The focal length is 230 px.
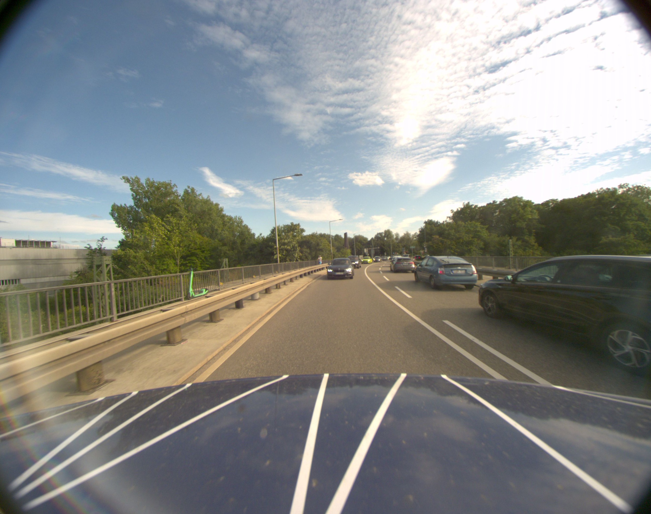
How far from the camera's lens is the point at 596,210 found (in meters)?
51.5

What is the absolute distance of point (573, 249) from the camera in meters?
54.6

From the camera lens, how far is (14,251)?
64.3 meters

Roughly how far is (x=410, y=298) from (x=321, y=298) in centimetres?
346

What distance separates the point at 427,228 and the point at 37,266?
4595 inches

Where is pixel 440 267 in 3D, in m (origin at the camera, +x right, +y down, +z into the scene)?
(4.84, 0.32, 9.68)

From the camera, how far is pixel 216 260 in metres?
50.6

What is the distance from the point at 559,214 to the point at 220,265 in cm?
8719

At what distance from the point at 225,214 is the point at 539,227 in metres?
89.3

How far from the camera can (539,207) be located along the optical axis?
61.2m

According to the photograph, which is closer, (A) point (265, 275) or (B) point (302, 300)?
(B) point (302, 300)

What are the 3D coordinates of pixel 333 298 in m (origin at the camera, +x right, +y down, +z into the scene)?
(0.28, 1.55, 9.02)

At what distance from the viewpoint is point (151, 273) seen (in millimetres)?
36437

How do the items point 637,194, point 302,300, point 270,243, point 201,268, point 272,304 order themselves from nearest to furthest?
point 272,304, point 302,300, point 270,243, point 201,268, point 637,194

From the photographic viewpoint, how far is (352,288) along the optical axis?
457 inches

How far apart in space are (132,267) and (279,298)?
132 ft

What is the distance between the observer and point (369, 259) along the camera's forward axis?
47298mm

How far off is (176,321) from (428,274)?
32.7ft

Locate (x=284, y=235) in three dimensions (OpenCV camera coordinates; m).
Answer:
(-7.62, -4.41, 41.38)

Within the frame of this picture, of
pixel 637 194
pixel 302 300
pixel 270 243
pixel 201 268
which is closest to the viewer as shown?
pixel 302 300

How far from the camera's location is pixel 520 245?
52154 mm

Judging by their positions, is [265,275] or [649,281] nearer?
[649,281]

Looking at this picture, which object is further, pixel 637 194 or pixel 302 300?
pixel 637 194
